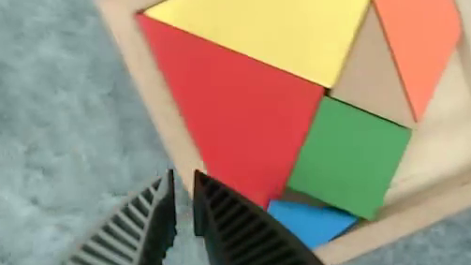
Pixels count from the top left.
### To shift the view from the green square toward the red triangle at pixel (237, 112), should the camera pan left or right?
left

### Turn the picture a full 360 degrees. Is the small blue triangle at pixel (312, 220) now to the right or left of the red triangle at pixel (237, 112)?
right

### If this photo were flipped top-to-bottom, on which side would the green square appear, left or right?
right

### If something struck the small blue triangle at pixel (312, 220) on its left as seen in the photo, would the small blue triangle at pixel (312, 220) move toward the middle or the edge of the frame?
the edge

